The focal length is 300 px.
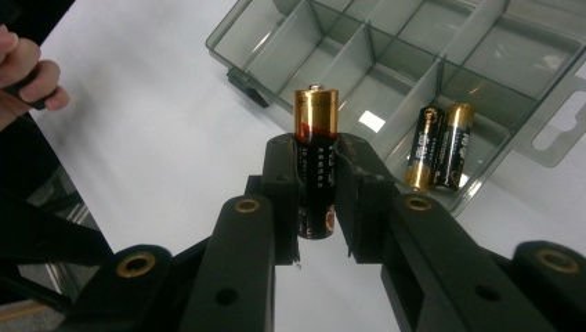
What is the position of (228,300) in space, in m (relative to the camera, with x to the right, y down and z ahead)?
(-0.010, 0.022, 0.048)

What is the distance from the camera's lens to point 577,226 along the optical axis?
14.6 cm

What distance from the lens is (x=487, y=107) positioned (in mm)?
160

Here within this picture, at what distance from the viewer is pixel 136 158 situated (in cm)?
27.5

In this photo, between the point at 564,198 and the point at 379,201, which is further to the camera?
the point at 564,198

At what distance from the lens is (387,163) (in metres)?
0.187

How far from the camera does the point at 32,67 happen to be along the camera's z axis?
0.258m

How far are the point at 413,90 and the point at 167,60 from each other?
24.0 cm

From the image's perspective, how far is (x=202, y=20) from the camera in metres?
0.290

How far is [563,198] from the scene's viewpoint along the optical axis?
0.494 feet

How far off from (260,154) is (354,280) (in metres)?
0.108

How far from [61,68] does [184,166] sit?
0.846 ft

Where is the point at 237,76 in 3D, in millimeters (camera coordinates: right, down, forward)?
(-38, -61, 204)

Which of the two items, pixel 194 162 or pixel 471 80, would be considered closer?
pixel 471 80

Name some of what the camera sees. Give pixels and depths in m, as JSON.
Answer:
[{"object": "AA battery", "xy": [317, 162], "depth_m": 0.086}]

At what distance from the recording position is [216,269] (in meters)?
0.052

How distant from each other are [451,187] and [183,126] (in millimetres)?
212

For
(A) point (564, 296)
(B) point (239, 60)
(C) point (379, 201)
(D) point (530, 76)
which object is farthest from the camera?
(B) point (239, 60)
